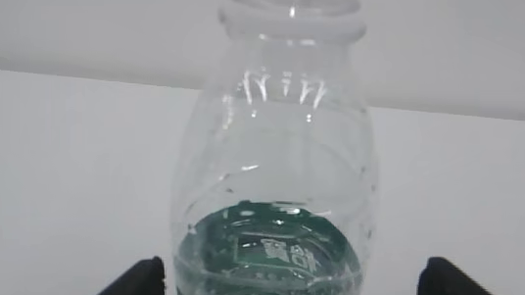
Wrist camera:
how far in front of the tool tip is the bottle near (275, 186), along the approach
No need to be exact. about 184 millimeters
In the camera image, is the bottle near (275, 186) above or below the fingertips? above
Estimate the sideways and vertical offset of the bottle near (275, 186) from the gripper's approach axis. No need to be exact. 6 millimeters to the left / 64 millimeters down
